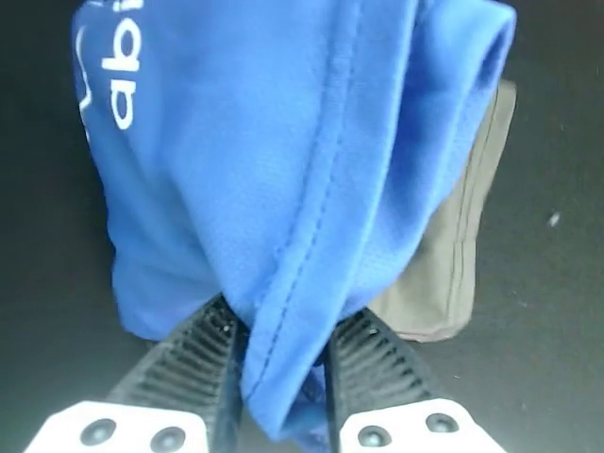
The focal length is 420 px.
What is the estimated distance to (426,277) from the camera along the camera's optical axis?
26.5 cm

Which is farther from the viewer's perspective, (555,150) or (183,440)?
(555,150)

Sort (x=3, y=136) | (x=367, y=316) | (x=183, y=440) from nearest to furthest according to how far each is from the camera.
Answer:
1. (x=183, y=440)
2. (x=367, y=316)
3. (x=3, y=136)

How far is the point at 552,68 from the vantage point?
318mm

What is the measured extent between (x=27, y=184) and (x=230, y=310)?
0.20 m

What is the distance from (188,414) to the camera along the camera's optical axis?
0.251 ft

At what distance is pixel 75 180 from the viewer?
0.818ft

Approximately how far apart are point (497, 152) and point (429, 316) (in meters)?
0.12

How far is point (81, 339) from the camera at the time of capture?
245mm

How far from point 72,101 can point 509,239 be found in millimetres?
296

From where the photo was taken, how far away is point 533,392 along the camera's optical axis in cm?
29.7

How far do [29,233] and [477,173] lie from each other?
27.9cm

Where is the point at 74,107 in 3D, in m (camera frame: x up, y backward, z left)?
(0.071, -0.252, 0.141)

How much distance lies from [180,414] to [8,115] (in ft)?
0.81

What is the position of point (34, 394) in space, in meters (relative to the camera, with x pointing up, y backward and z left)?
(-0.094, -0.238, 0.157)

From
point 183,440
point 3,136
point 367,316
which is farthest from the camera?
point 3,136

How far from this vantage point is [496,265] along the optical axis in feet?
0.97

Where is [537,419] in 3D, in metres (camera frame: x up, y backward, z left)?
(-0.134, -0.296, -0.155)

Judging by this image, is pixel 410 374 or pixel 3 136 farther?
pixel 3 136

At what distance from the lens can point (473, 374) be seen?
289 millimetres

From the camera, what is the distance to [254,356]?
0.10m

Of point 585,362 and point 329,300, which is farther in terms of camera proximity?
point 585,362

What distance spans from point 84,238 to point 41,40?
4.74 inches
